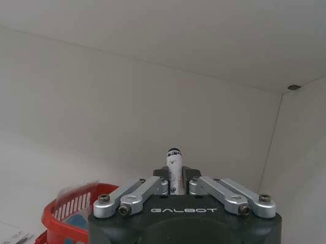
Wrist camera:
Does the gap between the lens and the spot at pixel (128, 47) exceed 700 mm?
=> no
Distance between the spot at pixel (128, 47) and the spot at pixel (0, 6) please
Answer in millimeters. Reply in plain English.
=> Straight line: 181 mm.
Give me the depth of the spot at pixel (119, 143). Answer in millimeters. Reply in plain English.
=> That's 397 mm.
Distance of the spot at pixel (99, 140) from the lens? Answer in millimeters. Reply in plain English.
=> Roughly 400 mm from the viewpoint.
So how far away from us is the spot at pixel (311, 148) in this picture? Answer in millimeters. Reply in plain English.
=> Roughly 257 mm.
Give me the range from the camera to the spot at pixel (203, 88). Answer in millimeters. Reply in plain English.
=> I'd estimate 391 mm.
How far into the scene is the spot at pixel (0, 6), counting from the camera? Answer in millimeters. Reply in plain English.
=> About 324 mm.
